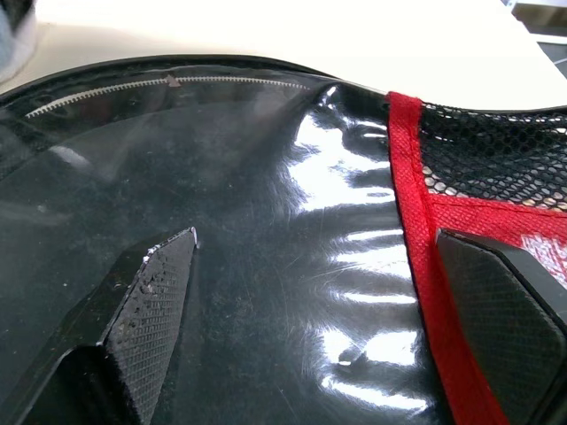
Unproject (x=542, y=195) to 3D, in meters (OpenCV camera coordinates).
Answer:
(0.089, -0.007, 0.119)

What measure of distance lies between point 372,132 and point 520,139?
0.055 metres

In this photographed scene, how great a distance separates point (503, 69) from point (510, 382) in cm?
19.3

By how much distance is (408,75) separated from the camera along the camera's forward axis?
0.185 metres

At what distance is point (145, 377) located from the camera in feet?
0.222

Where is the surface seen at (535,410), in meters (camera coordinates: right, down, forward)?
(0.045, 0.035, 0.062)

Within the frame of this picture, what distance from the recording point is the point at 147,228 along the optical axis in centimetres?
10.9

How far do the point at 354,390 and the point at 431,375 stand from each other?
0.81 inches

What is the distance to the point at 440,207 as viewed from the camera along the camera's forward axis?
4.48 inches

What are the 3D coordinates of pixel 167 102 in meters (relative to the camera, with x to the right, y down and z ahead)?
(-0.046, -0.045, 0.138)

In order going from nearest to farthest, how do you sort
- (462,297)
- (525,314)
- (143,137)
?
(525,314), (462,297), (143,137)

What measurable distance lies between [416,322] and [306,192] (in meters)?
0.052

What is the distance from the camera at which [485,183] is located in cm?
12.0

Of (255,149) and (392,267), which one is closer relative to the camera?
(392,267)

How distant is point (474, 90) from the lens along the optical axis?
18.2 cm

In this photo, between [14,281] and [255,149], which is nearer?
[14,281]

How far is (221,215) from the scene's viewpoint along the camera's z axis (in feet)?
0.373

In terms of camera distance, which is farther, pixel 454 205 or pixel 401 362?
pixel 454 205

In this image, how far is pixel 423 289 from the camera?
0.100 m

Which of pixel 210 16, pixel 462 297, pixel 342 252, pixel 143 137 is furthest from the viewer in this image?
pixel 210 16

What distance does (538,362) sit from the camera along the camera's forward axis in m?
0.062
